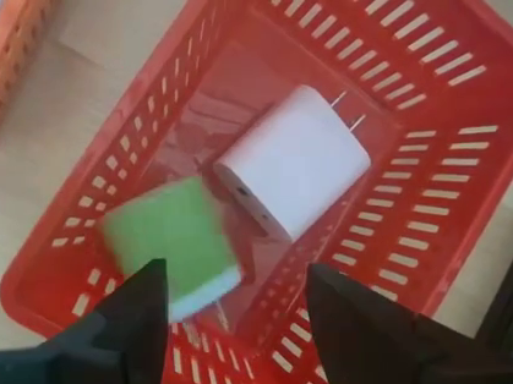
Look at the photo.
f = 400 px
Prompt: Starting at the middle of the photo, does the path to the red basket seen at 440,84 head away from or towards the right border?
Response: towards

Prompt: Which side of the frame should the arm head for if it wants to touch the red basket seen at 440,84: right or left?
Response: right

